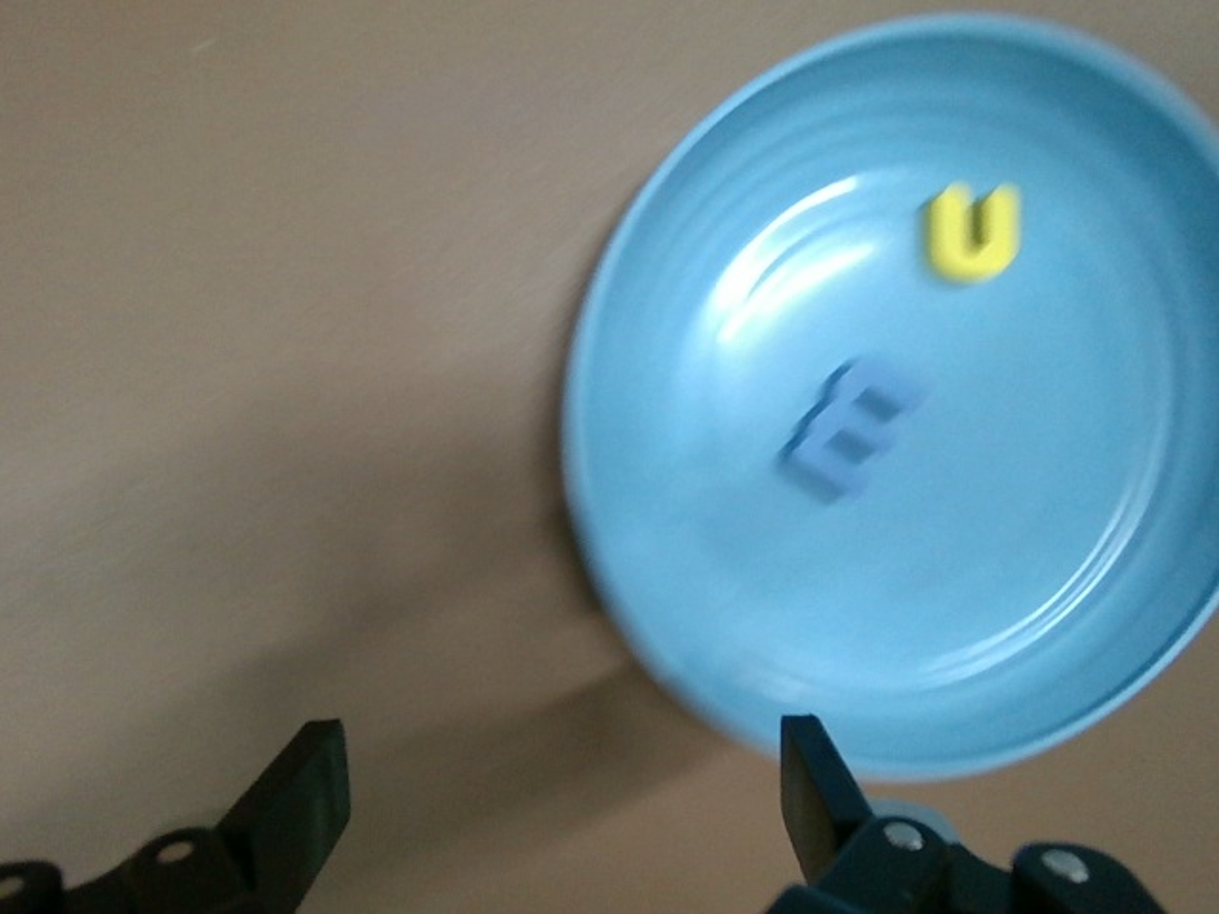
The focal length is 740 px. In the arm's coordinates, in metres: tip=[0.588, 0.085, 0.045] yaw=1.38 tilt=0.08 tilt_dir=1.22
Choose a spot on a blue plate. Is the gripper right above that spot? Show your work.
Blue plate: at (896, 496)
Where the gripper would land: (560, 645)
Error right in the image: about 0.097 m
Error up in the image: about 0.042 m
Image right, in the arm's axes = (cos(yaw), sin(yaw)) = (cos(1.38), sin(1.38)) = (0.190, 0.982)
Image up, in the arm's axes = (-sin(yaw), cos(yaw)) = (-0.982, 0.190)
Move = error right * image right + error up * image up = 0.097 * (0.190, 0.982) + 0.042 * (-0.982, 0.190) = (-0.023, 0.103) m
Goal = tip + move = (0.588, 0.085) + (-0.023, 0.103) = (0.565, 0.188) m
Length of the move = sqrt((-0.023)^2 + 0.103^2) = 0.106 m
Lined up (within 0.02 m)? 0.106 >= 0.02, so no
